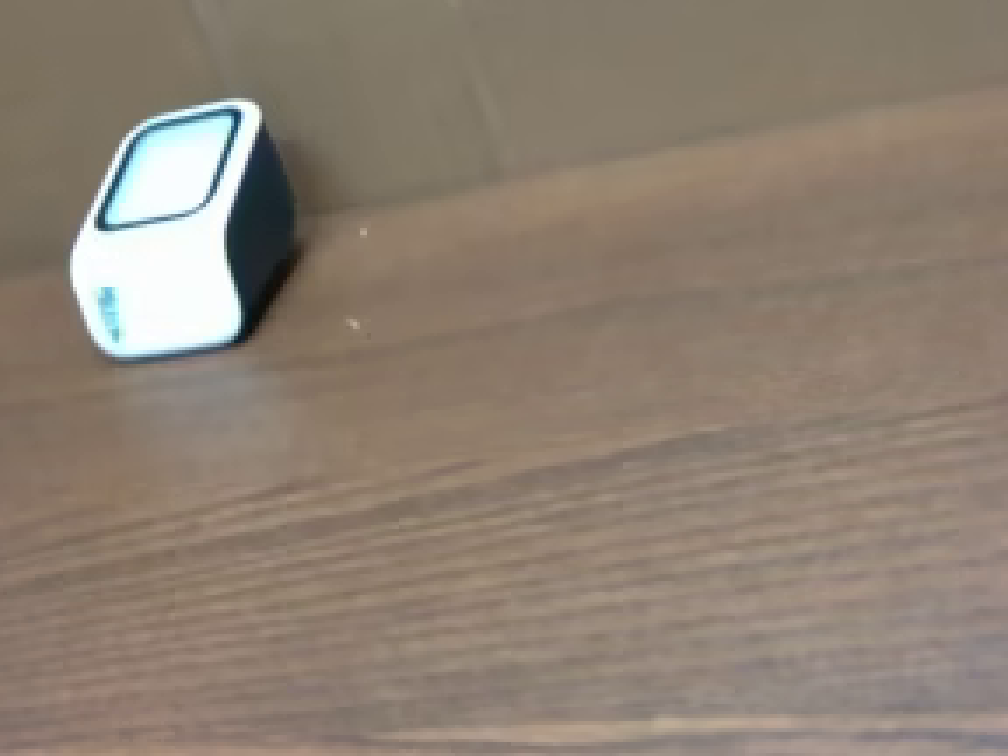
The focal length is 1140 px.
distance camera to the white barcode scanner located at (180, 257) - 55 cm.
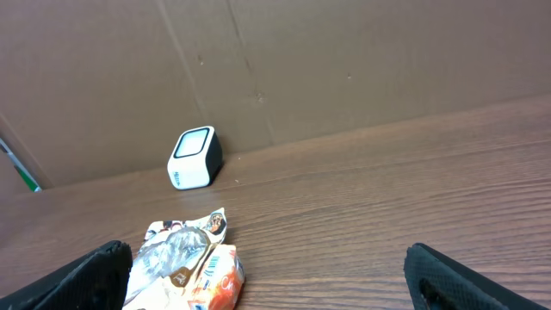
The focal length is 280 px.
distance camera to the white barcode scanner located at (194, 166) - 56 cm.
